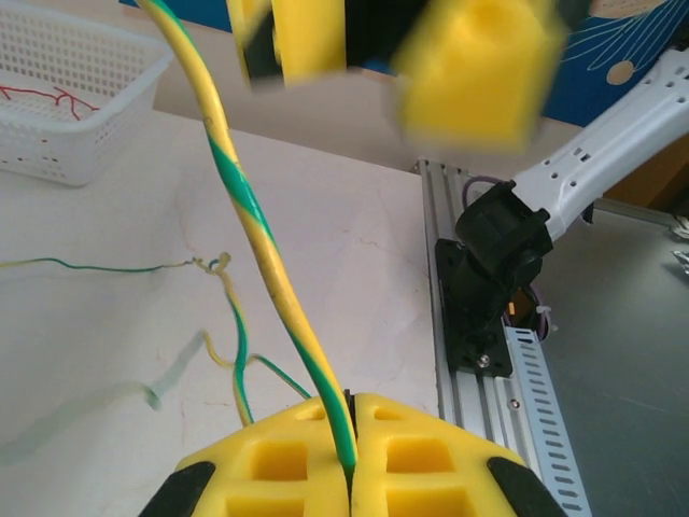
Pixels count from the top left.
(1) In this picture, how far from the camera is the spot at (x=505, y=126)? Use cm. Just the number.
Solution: 10.5
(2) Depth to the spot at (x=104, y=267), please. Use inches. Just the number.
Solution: 16.8
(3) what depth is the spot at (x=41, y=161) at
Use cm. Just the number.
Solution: 45.5
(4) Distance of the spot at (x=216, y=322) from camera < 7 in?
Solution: No.
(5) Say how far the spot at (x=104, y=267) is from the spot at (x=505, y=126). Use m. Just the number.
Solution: 0.431
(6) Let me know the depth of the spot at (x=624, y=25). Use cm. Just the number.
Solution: 57.5
